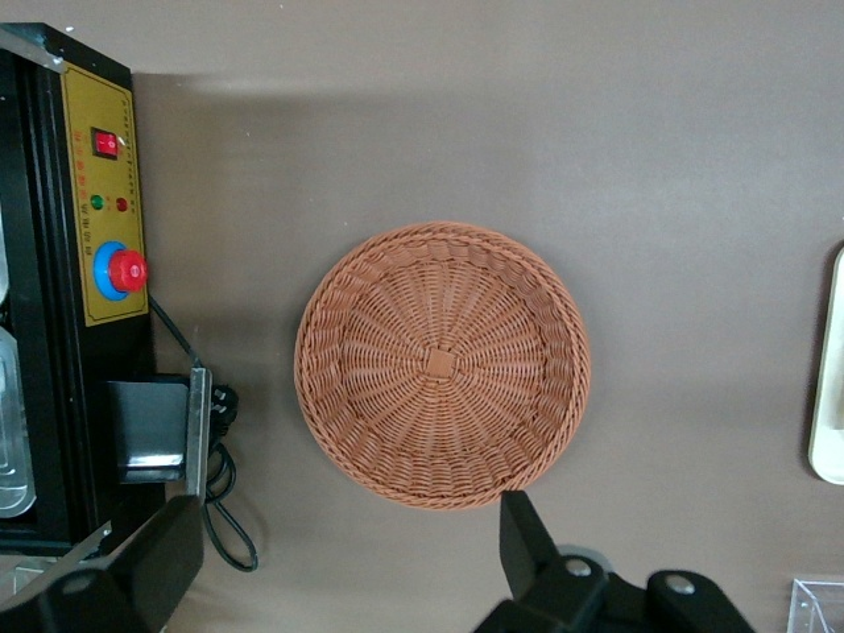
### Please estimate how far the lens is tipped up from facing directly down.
9°

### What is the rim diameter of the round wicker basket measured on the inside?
27.5 centimeters

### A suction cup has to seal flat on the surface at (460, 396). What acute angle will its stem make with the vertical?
3°

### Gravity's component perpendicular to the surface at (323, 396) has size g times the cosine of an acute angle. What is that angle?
58°

